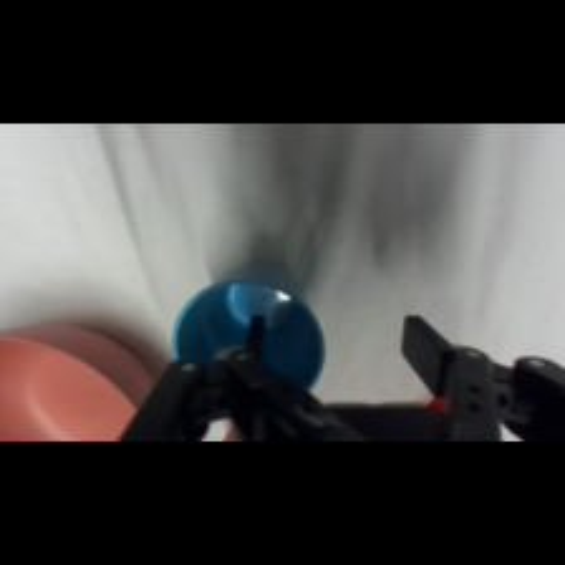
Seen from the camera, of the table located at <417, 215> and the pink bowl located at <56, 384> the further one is the pink bowl.
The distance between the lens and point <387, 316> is 22.9 centimeters.
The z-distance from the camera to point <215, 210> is 21.3 centimeters.
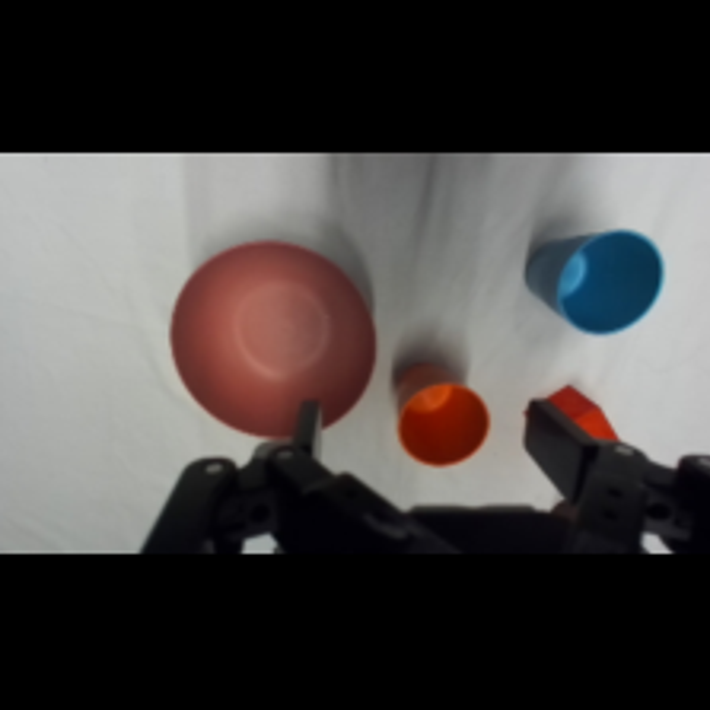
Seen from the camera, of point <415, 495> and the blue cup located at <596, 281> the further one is point <415, 495>.
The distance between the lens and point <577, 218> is 35.2 centimeters.
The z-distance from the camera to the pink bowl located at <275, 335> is 38.1 centimeters.
